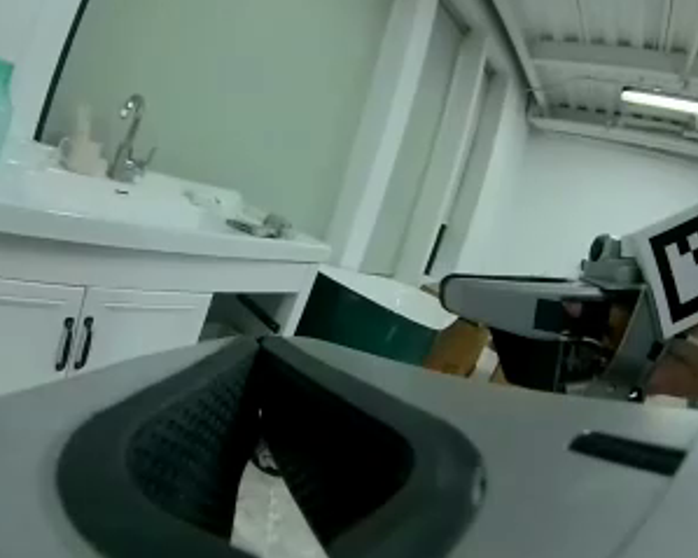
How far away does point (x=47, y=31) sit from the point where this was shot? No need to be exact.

53 centimetres.

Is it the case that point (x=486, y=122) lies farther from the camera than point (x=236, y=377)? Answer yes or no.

Yes.

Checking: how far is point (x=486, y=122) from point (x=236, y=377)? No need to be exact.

386 centimetres.

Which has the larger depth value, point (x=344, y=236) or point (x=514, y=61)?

Point (x=514, y=61).

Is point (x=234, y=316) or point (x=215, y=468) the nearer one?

Point (x=215, y=468).

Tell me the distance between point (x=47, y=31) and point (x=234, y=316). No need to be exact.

105 centimetres.

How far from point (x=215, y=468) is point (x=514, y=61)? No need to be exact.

423 centimetres.

